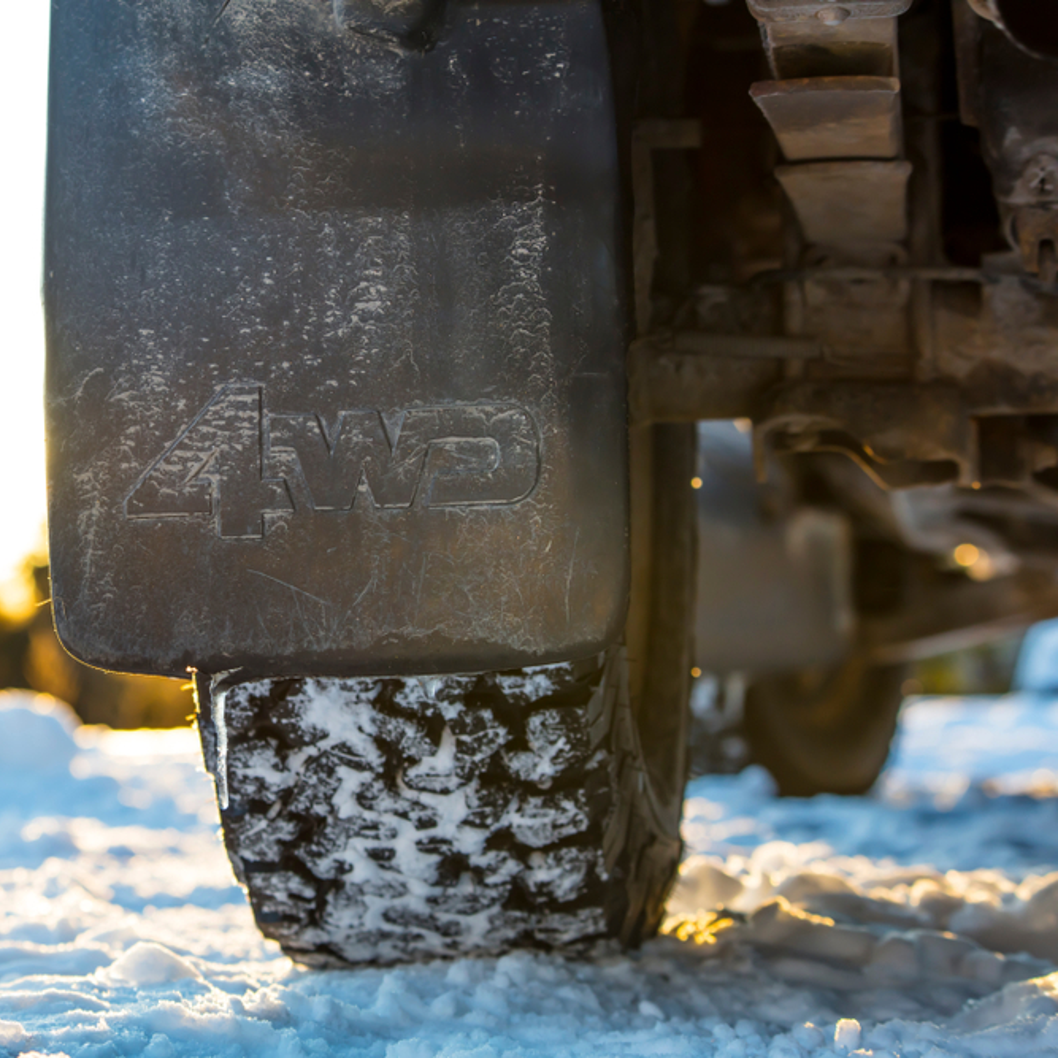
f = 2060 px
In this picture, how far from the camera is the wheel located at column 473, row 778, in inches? Approximately 47.9 in.
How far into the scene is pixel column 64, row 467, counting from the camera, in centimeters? The camera is 107.8 cm from pixel column 64, row 467.
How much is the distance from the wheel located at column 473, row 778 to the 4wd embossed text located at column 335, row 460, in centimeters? It comes to 26.0 cm.
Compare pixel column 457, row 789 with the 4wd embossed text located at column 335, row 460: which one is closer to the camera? That's the 4wd embossed text located at column 335, row 460.
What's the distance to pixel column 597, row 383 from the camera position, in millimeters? Around 1051 mm.
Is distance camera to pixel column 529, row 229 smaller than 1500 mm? Yes
